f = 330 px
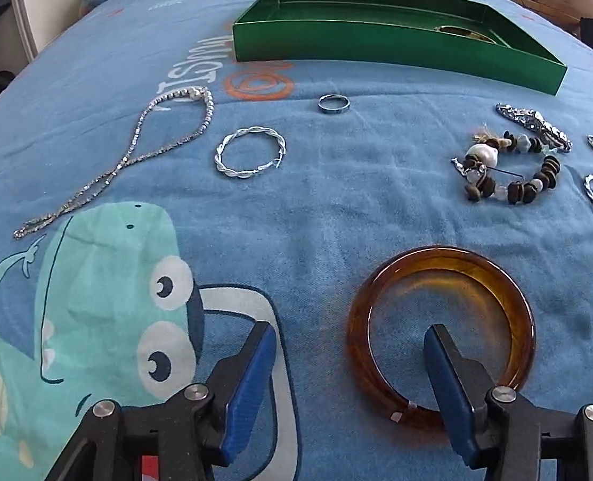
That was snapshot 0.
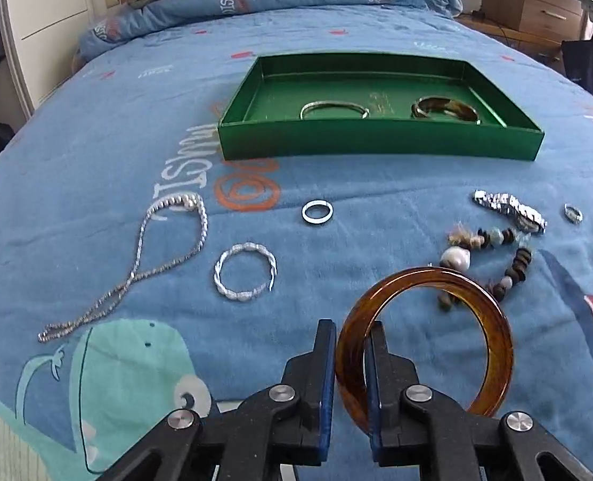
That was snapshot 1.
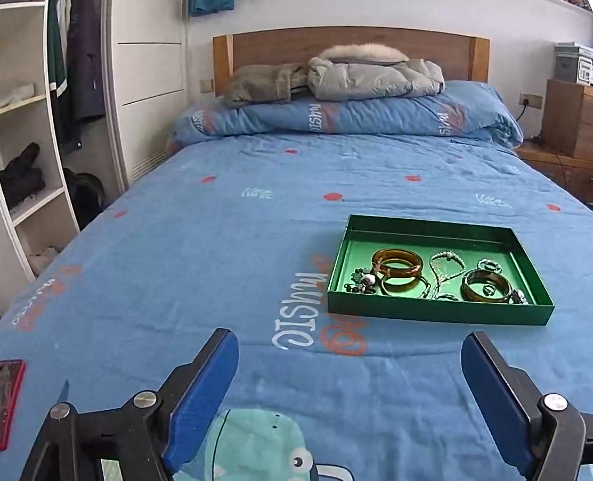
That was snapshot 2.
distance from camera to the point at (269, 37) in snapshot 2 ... 1.579 m
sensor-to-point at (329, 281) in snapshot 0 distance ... 0.132 m
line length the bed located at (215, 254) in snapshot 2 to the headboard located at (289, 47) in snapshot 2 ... 1.502 m
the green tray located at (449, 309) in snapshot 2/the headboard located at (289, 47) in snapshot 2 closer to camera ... the green tray
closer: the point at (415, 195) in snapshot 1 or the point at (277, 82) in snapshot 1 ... the point at (415, 195) in snapshot 1
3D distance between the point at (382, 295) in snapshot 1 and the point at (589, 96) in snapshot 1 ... 0.701 m
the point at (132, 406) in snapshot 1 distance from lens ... 0.151 m
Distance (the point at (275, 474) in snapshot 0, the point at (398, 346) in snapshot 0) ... 0.067 m
